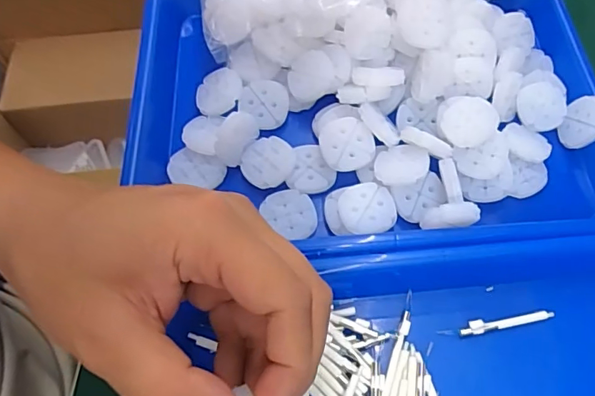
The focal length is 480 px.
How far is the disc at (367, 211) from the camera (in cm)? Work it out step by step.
Edges: (337, 208), (396, 208)
Real span: about 3.8 cm
Apparent span = 396 - 337 = 59 px
Distance from the camera = focal length * real span / apparent span = 480 * 3.8 / 59 = 30.9 cm
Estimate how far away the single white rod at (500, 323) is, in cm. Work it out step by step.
Edges: (458, 330), (553, 317)
Real span: about 5.8 cm
Apparent span = sqrt((553 - 458)^2 + (330 - 317)^2) = 96 px
Distance from the camera = focal length * real span / apparent span = 480 * 5.8 / 96 = 29.0 cm
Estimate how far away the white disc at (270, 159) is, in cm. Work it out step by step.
Edges: (240, 162), (294, 162)
Real span: about 3.7 cm
Apparent span = 294 - 240 = 54 px
Distance from the camera = focal length * real span / apparent span = 480 * 3.7 / 54 = 32.9 cm
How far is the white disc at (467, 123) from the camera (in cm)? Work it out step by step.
Edges: (436, 122), (499, 122)
Real span: about 4.3 cm
Apparent span = 499 - 436 = 63 px
Distance from the camera = focal length * real span / apparent span = 480 * 4.3 / 63 = 32.8 cm
